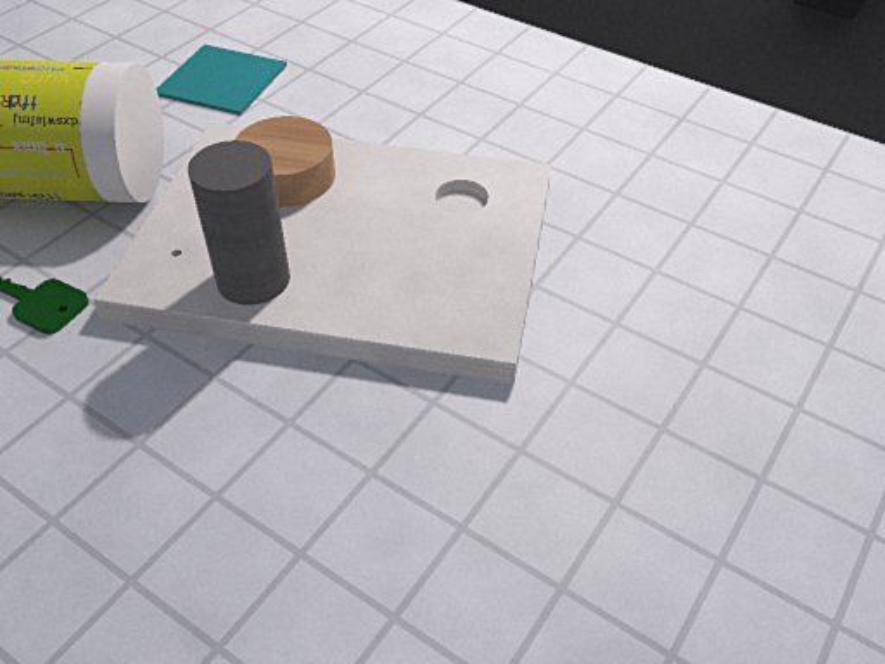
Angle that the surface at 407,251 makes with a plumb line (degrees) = 90
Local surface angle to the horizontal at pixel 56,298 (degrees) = 1
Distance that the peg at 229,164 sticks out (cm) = 6
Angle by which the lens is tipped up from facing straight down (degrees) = 42
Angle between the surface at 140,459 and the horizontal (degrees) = 0
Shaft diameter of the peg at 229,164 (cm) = 3
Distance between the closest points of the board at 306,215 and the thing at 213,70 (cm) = 3
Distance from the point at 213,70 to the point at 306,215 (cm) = 16
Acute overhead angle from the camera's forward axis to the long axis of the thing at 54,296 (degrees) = 62
